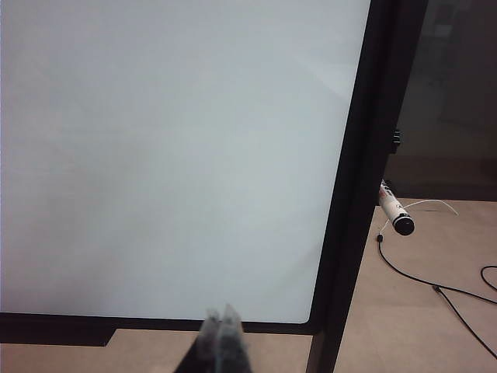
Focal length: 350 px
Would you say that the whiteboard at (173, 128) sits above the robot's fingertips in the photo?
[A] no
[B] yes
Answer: B
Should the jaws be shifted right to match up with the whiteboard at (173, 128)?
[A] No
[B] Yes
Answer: A
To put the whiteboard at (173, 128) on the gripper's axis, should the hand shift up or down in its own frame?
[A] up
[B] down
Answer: B
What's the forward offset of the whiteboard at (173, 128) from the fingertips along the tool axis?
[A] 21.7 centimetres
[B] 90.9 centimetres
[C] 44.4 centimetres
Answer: A
